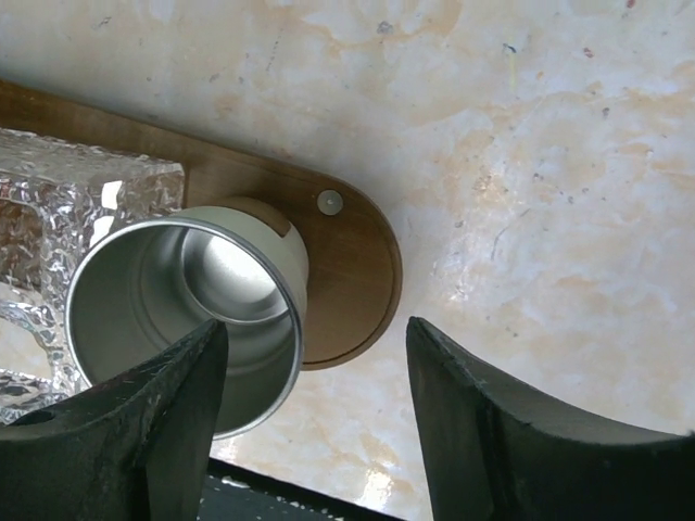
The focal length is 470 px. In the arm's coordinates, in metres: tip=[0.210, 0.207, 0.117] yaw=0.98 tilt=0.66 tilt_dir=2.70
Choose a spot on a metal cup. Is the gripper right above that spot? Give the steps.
Metal cup: pixel (185, 305)
Spot straight below the gripper: (338, 270)
Offset right in the image ≈ -0.060 m
Offset up in the image ≈ -0.008 m
Image right, in the arm's axes = (cos(yaw), sin(yaw)) = (cos(0.98), sin(0.98)) = (0.557, 0.830)
Image up, in the arm's axes = (-sin(yaw), cos(yaw)) = (-0.830, 0.557)
Move = offset right × image right + offset up × image up = -0.060 × (0.557, 0.830) + (-0.008) × (-0.830, 0.557) = (-0.027, -0.054) m
Goal = tip + move = (0.210, 0.207) + (-0.027, -0.054) = (0.183, 0.153) m
Distance to move = √((-0.027)² + (-0.054)²) = 0.060 m
Lined up (within 0.02 m)? 0.060 ≥ 0.02, so no
